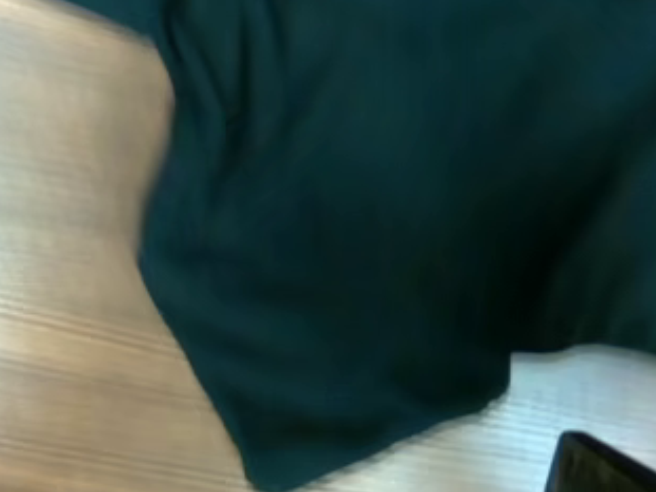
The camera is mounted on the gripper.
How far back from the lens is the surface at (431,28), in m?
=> 0.295 m.
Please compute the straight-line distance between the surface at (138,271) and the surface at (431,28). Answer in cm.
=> 16.6 cm.
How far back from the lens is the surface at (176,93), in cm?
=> 27.7 cm.
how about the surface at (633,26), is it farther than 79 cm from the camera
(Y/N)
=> N.
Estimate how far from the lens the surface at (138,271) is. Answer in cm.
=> 30.5 cm.
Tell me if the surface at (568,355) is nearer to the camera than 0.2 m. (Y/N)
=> N.
